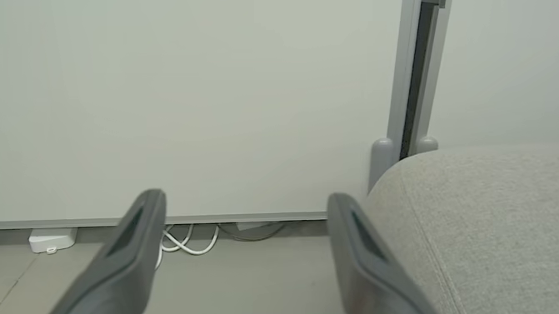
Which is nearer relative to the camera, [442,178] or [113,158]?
[442,178]

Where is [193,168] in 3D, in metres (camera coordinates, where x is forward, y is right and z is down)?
(0.777, -0.167, 0.023)

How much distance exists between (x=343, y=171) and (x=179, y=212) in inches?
13.44

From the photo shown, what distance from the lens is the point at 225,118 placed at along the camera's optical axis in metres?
0.733

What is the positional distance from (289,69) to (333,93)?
0.291 ft

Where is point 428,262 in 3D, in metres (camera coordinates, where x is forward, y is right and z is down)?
(0.339, 0.122, 0.088)

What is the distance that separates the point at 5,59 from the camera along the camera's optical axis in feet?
2.193

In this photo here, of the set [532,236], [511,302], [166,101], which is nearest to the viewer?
[511,302]

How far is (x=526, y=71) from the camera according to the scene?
0.708 m

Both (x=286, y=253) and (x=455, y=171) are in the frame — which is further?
(x=286, y=253)

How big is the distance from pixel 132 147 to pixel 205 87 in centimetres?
18.5

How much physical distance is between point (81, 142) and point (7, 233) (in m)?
0.377

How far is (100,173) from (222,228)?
286mm

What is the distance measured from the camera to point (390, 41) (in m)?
0.685

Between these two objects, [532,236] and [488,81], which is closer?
[532,236]

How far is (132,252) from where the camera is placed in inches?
3.15

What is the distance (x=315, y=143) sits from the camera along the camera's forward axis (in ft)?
2.506

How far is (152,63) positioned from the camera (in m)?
0.683

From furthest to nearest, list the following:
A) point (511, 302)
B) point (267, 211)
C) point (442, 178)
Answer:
point (267, 211) → point (442, 178) → point (511, 302)

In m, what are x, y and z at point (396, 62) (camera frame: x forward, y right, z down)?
(0.700, 0.192, -0.157)

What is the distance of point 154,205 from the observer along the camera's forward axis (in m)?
0.095

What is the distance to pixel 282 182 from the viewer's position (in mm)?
798

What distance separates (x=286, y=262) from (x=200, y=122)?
32.9 centimetres
